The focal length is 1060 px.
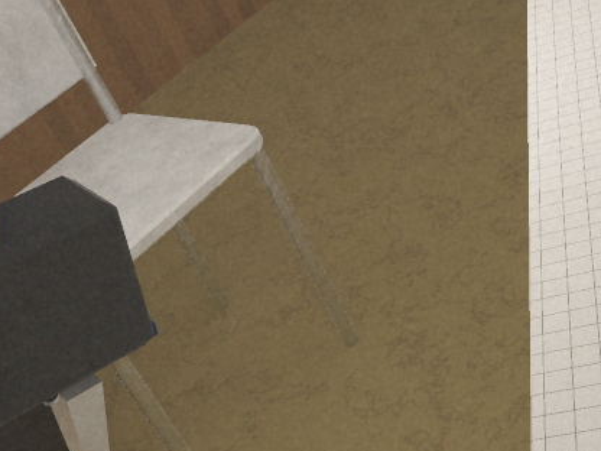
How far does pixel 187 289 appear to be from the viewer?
230.3cm

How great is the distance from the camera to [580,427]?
57.8 centimetres

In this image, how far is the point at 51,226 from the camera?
32.3cm

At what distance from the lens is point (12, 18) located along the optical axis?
5.935 ft

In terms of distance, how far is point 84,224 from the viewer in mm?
327

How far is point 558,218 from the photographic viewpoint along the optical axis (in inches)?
29.11

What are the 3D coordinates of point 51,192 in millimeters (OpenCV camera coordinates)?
(-79, -10, 341)

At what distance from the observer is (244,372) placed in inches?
77.90

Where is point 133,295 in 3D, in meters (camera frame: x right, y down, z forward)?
(-0.054, 0.023, 0.346)

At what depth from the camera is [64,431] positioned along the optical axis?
374mm

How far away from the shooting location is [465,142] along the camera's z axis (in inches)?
91.69
